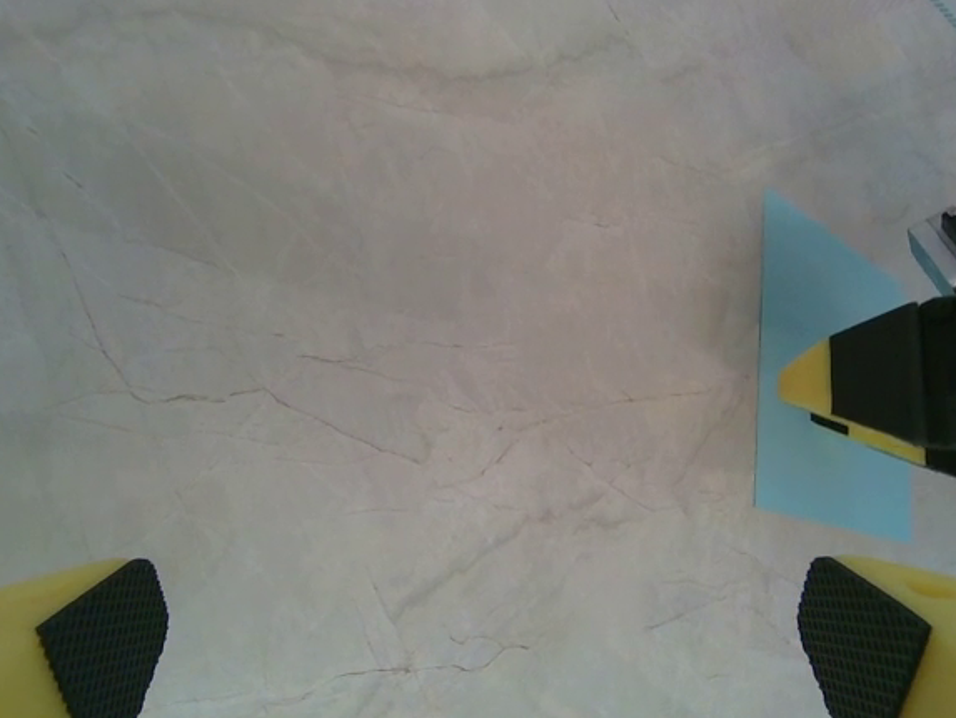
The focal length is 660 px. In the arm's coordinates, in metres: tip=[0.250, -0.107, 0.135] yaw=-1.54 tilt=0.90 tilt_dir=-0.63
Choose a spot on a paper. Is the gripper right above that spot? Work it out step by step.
Paper: pixel (815, 475)
Spot straight below the gripper: (222, 537)
Gap right in the image ≈ 0.336 m
Gap up in the image ≈ 0.018 m
Image right, in the arm's axes = (cos(yaw), sin(yaw)) = (cos(-1.54), sin(-1.54)) = (0.031, -1.000)
Image up, in the arm's axes = (-sin(yaw), cos(yaw)) = (1.000, 0.031)
Move = gap right * image right + gap up * image up = 0.336 * (0.031, -1.000) + 0.018 * (1.000, 0.031) = (0.028, -0.335) m
Goal = tip + move = (0.250, -0.107) + (0.028, -0.335) = (0.278, -0.442) m
Length of the move = sqrt(0.028^2 + (-0.335)^2) = 0.336 m
Lined up (within 0.02 m)? 0.336 >= 0.02, so no
